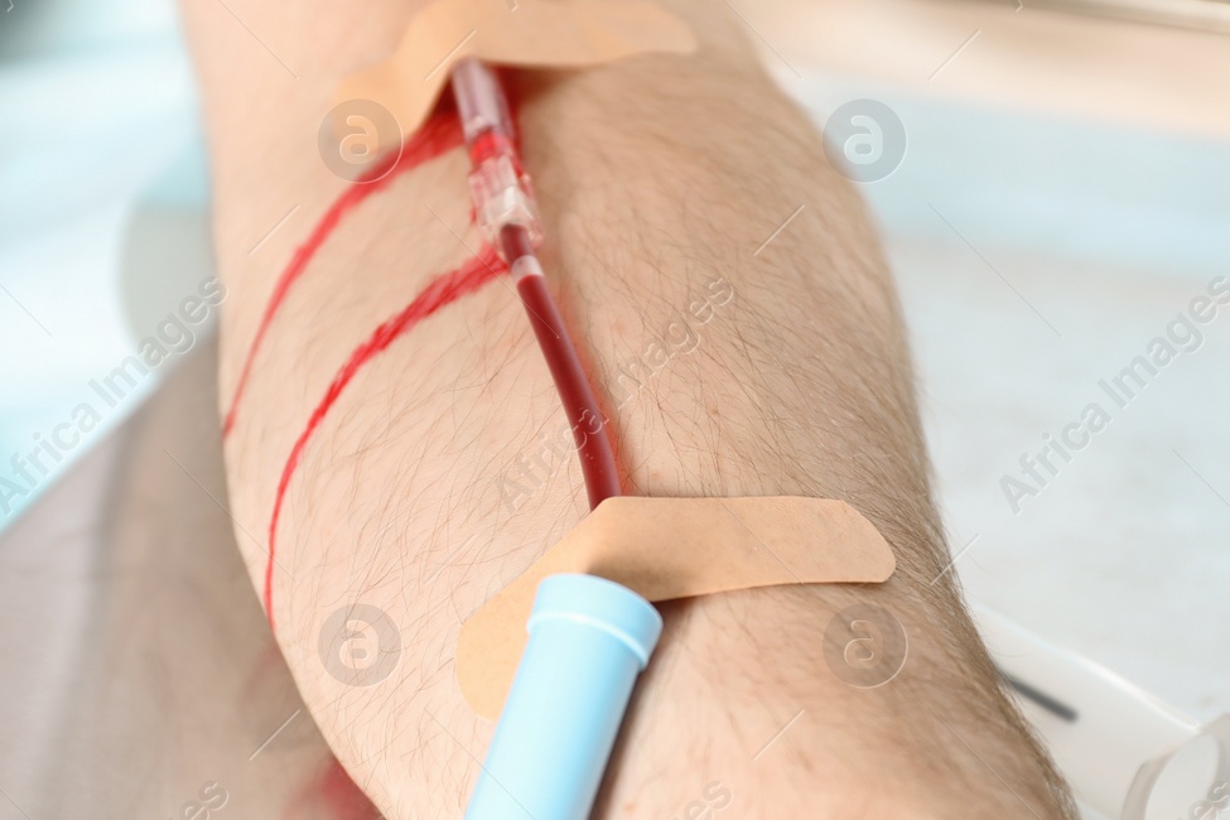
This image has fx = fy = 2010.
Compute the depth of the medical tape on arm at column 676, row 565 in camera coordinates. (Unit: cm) The distance from the camera to the medical tape on arm at column 676, row 565 is 25.1 cm.
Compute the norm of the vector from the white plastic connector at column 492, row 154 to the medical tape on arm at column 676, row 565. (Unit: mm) The distance of the white plastic connector at column 492, row 154 from the medical tape on arm at column 676, row 565 is about 77 mm.
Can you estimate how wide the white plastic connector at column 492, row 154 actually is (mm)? The breadth of the white plastic connector at column 492, row 154 is about 6 mm.
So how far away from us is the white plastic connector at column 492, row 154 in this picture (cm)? The white plastic connector at column 492, row 154 appears at a camera distance of 29.7 cm.
